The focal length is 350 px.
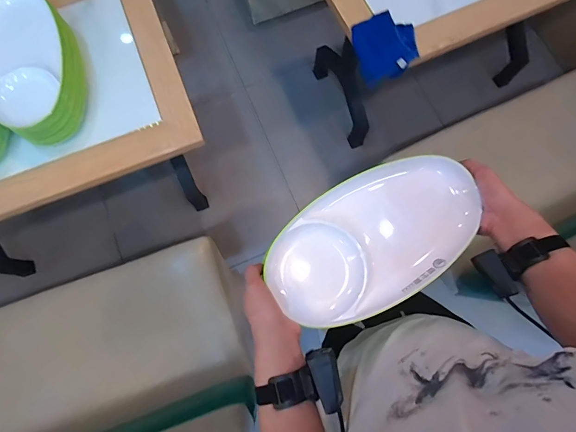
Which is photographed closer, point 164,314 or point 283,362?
point 283,362

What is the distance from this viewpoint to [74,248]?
1.593 meters

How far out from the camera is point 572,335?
449 mm

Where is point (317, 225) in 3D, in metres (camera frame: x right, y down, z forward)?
(0.044, 0.015, 0.527)

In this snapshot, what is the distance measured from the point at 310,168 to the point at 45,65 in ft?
3.684

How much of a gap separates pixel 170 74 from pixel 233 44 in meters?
1.069

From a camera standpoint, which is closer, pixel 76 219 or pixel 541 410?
pixel 541 410

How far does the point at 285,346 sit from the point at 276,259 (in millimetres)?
121

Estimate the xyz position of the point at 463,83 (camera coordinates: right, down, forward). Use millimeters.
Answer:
(930, -700, 1871)

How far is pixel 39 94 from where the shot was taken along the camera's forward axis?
793mm

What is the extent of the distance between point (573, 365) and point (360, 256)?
0.287 m

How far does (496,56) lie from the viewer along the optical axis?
177.8cm

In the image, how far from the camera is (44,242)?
4.938 feet

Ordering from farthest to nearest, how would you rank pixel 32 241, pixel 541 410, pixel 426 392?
pixel 32 241, pixel 426 392, pixel 541 410

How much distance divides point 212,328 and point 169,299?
0.164m

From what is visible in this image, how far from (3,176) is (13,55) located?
0.301 metres

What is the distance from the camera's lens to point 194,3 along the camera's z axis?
1.895 meters

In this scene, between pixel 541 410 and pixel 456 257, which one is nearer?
pixel 541 410

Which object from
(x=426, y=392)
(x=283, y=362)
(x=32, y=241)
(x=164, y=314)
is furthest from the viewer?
(x=32, y=241)

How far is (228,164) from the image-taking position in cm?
162.7

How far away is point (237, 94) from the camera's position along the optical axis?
5.795 ft

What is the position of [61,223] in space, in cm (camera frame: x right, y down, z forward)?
(-97.9, 3.1, 153.2)

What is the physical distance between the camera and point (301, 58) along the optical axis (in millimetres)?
1859
